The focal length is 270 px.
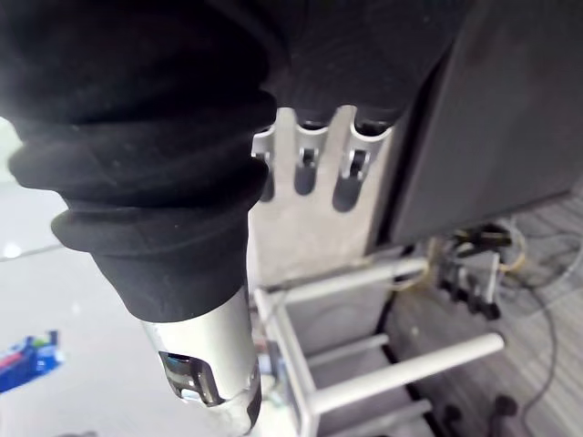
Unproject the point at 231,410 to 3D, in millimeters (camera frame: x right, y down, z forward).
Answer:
(-17, 59, 90)

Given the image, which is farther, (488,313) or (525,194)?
(488,313)

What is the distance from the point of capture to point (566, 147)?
16.55 inches

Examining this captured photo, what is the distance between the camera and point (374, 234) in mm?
400

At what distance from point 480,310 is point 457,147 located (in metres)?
0.80

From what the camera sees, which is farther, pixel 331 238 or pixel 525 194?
pixel 331 238

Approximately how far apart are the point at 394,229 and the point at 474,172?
0.13 m

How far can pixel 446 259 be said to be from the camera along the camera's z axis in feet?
3.07

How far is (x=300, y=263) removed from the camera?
1.10m

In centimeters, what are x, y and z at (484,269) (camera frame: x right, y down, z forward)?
(62.3, 12.4, 85.3)

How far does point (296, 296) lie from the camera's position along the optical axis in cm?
109.8

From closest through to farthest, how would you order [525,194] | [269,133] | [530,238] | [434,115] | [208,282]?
1. [208,282]
2. [269,133]
3. [434,115]
4. [525,194]
5. [530,238]

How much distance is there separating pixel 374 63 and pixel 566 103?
0.47 metres

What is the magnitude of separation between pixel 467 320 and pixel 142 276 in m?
1.20

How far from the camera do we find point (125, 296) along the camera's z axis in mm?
68

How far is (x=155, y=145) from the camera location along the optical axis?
4.6 cm

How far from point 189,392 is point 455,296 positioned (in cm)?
108.3

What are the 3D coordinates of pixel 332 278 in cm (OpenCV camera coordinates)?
(20.2, 19.8, 112.8)

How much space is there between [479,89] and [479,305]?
2.762 feet

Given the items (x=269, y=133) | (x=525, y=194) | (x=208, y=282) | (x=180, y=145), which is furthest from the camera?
(x=525, y=194)

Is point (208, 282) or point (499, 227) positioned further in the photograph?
point (499, 227)

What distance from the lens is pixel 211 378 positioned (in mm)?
83

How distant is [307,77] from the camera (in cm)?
7.6
